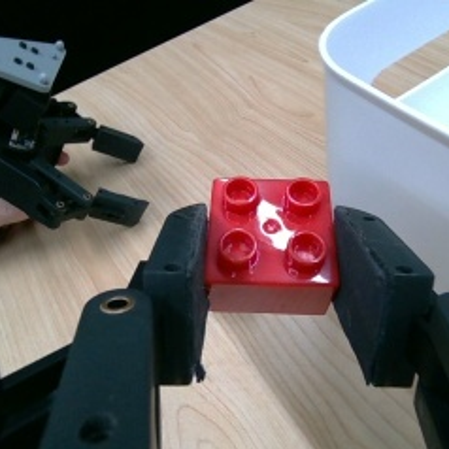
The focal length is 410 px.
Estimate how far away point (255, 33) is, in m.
0.49
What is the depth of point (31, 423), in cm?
6.1
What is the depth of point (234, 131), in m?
0.38
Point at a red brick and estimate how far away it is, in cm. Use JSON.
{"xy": [272, 246], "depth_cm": 10.5}
